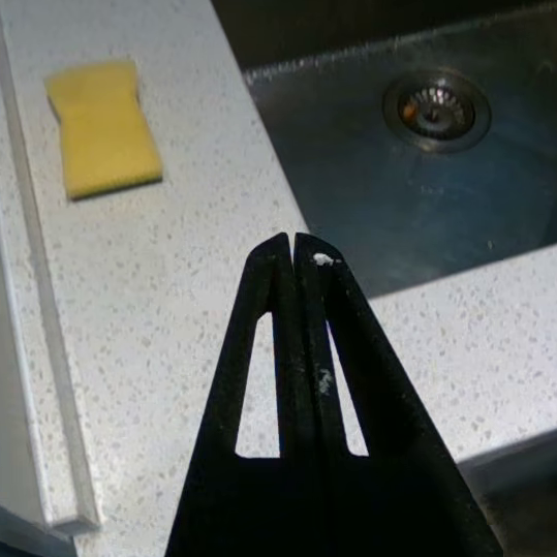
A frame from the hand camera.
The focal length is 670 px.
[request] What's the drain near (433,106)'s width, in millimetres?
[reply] I'd estimate 114 millimetres.
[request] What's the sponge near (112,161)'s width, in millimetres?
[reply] I'd estimate 52 millimetres.
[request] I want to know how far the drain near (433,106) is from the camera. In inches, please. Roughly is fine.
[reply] It's roughly 28 inches from the lens.
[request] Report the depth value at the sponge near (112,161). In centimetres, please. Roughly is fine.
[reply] The sponge near (112,161) sits about 41 centimetres away.
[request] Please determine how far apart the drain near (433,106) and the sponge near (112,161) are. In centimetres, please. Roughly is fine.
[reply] It's about 44 centimetres.
